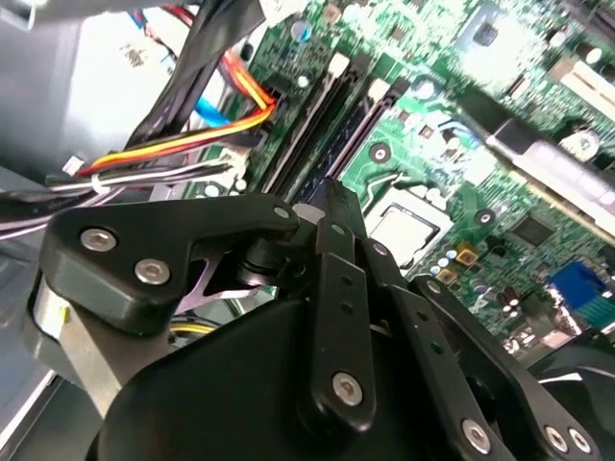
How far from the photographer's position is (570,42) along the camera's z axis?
0.169m

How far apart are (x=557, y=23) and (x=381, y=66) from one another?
7.7cm

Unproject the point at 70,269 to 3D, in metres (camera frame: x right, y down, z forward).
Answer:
(-0.042, 0.007, 0.067)

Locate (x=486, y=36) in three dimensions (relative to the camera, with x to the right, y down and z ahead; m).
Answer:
(0.082, -0.087, 0.171)

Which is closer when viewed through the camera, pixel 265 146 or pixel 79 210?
pixel 79 210

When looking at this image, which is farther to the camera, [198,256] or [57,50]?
[57,50]

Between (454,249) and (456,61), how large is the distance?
10.9 centimetres

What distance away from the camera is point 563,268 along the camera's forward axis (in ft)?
0.780

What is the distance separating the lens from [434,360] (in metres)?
0.079

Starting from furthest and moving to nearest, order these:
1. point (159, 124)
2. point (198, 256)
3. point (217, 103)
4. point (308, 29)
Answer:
1. point (217, 103)
2. point (308, 29)
3. point (159, 124)
4. point (198, 256)

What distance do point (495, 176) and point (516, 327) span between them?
124 millimetres

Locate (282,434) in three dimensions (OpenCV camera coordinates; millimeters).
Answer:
(-4, 32, 58)

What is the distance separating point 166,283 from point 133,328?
0.033 feet

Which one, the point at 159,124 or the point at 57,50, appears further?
the point at 57,50

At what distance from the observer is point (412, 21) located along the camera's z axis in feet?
0.556

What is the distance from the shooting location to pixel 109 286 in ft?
0.215

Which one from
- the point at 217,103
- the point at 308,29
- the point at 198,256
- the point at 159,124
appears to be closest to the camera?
the point at 198,256

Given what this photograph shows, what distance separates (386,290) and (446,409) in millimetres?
38

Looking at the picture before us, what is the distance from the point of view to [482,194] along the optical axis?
214mm

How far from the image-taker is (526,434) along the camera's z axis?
3.13 inches

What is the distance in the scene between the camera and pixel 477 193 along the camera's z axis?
0.214 m

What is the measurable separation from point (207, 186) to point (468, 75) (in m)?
0.147

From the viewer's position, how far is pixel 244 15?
0.376 feet
